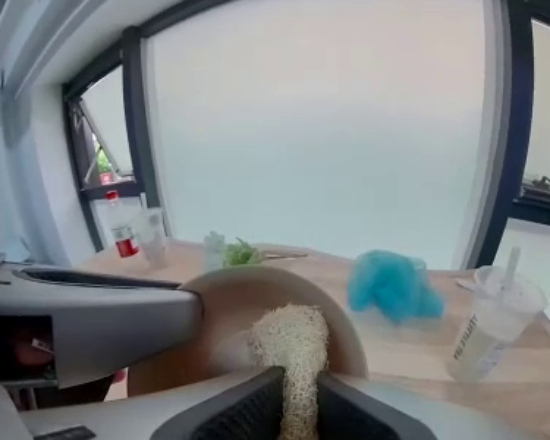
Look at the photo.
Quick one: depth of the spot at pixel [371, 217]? 83.5 cm.
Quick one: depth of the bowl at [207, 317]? 12.5 cm.
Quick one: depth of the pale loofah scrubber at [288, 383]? 8.8 cm.
